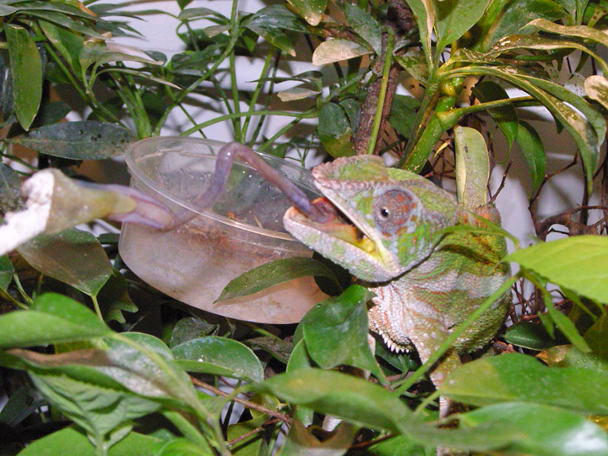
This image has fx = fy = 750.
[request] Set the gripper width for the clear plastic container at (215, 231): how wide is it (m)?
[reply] 0.123
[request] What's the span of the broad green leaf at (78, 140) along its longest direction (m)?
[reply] 0.073
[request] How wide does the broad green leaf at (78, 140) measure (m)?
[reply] 0.022
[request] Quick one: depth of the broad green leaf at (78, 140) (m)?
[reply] 0.439
